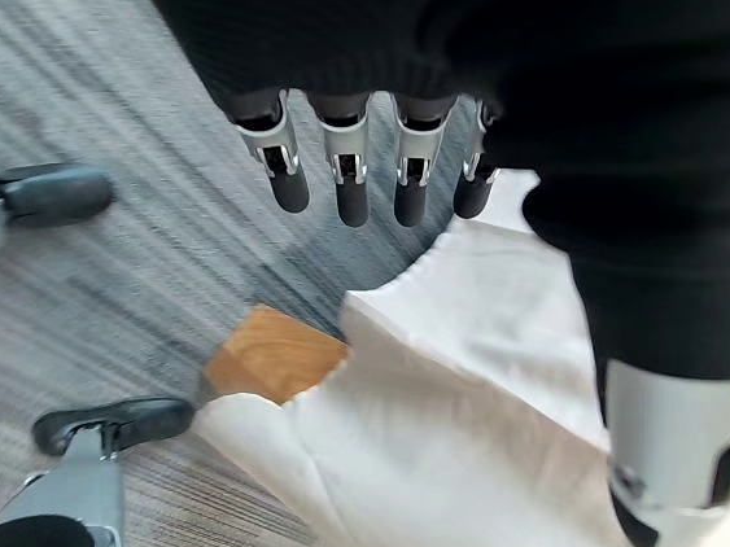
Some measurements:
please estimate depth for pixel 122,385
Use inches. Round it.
22
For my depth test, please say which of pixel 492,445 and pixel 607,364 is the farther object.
pixel 492,445
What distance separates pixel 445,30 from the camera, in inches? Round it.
2
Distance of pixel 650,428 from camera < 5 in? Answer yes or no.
Yes
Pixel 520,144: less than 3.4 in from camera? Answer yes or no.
Yes
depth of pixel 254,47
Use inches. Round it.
3
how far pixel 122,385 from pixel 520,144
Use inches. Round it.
24
